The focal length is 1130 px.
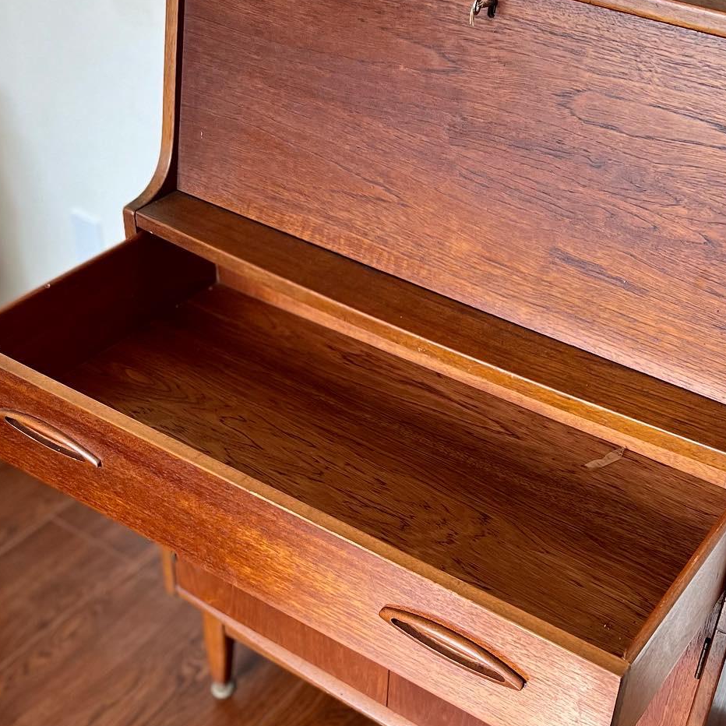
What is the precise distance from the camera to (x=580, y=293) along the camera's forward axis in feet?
3.31

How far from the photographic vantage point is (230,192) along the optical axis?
1.22 meters

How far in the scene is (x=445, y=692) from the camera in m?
0.92

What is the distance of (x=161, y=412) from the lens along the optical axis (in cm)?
115

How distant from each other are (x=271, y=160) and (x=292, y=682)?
81 centimetres

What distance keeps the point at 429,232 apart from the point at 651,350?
0.24m

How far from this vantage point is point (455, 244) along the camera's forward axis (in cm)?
107

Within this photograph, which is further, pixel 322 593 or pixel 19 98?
pixel 19 98

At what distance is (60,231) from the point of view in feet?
6.46

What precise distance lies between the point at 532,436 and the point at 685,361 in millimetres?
207

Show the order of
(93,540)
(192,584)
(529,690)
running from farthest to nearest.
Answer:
(93,540), (192,584), (529,690)

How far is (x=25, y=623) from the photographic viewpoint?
66.9 inches

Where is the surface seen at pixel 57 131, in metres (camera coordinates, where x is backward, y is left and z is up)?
(-1.84, 0.49, 0.37)

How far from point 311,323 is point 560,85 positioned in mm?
447

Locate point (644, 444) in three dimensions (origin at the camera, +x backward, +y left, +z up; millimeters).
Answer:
(-949, -240, -69)

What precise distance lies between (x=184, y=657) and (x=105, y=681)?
11cm

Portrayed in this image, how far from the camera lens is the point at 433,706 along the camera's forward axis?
1242 millimetres

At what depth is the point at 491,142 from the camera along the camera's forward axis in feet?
3.32

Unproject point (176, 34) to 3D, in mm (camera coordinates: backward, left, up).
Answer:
(-1183, 193, 340)

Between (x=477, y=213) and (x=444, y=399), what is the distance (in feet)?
0.74

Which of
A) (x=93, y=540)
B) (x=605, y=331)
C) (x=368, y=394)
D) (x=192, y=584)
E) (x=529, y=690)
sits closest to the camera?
(x=529, y=690)

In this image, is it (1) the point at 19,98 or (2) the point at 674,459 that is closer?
(2) the point at 674,459

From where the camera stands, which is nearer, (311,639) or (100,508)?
(100,508)
